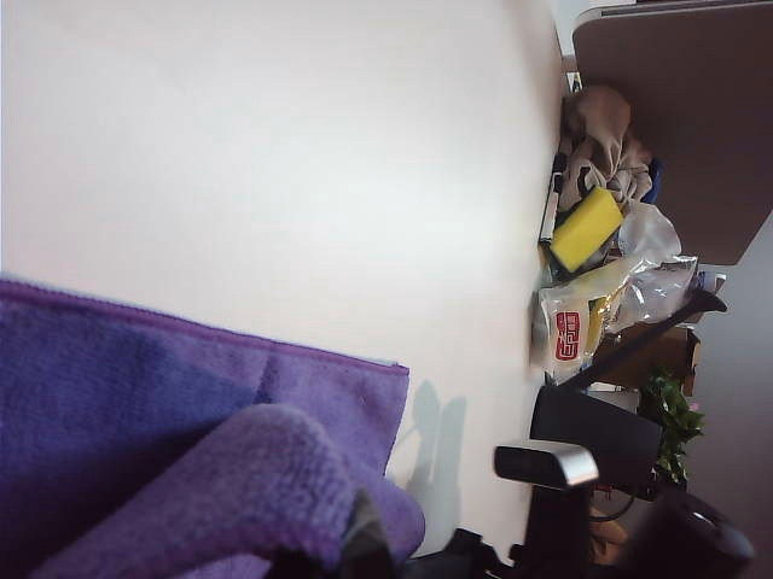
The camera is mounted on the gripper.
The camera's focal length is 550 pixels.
Query: Plotting raw top-origin pixel (x, y) centers on a standard y-up chart, which point sits nearer the chart's bottom, the plant or the yellow sponge?
Result: the yellow sponge
Query: If you were aiming the camera, would you swing it right or left to put the yellow sponge dead centre?
Result: right
Query: In image coordinates where y increases downward, which object has the smaller y value: the plant or the yellow sponge?
Result: the yellow sponge
Query: If you ran a tape measure from the lens to each object, which of the yellow sponge or the plant would give the larger reading?
Result: the plant
Query: Would the plant need a longer hook than the yellow sponge to pull it in to the camera?
Result: yes
